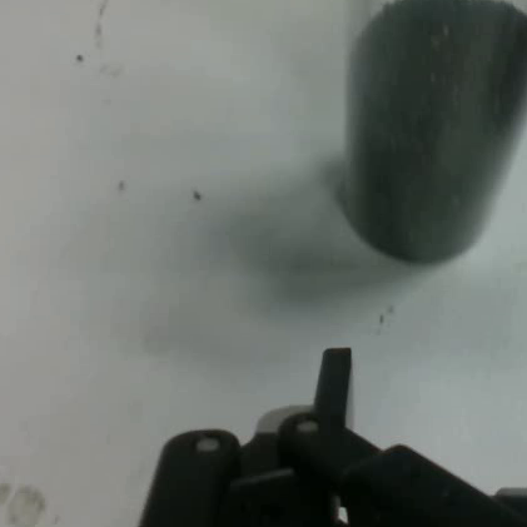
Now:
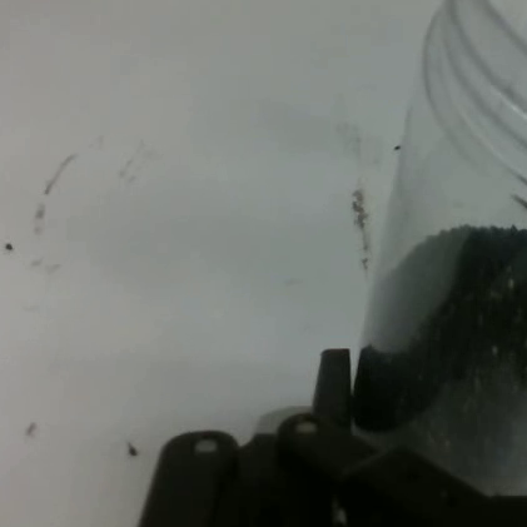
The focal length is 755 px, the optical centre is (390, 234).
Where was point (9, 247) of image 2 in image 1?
[80, 58]
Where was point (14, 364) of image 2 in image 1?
[101, 143]
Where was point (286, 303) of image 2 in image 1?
[298, 88]
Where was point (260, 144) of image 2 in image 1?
out of view
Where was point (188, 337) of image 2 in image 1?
[226, 117]
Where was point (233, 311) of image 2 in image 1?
[258, 96]
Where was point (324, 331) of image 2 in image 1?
[330, 107]
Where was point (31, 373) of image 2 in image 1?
[115, 148]
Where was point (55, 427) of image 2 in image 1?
[139, 183]
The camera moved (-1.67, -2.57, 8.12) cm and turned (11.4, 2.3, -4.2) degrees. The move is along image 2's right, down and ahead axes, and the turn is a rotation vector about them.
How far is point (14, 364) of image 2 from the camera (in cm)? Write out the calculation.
In image 1: (101, 143)
Lens distortion: small
Corrected for the turn = (101, 143) rotated by (-11.4, -2.3, 4.2) degrees = (70, 271)
Parallax in y = 271 − 364 = -93 px
Pixels from centre = 271 − 234 = 37 px
Depth = (focal length × move down − pixels from centre × move ahead) ÷ parallax = (755 × (-2.57) − 37 × 8.12) ÷ (-93) = (-1940.35 − 300.44) ÷ (-93) = -2240.79 ÷ (-93) = 24.1 cm
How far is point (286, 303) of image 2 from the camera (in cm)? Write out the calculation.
In image 1: (298, 88)
Lens distortion: small
Corrected for the turn = (298, 88) rotated by (-11.4, -2.3, 4.2) degrees = (274, 232)
Parallax in y = 232 − 303 = -71 px
Pixels from centre = 232 − 234 = -2 px
Depth = (focal length × move down − pixels from centre × move ahead) ÷ parallax = (755 × (-2.57) − (-2) × 8.12) ÷ (-71) = (-1940.35 − (-16.24)) ÷ (-71) = -1924.11 ÷ (-71) = 27.1 cm
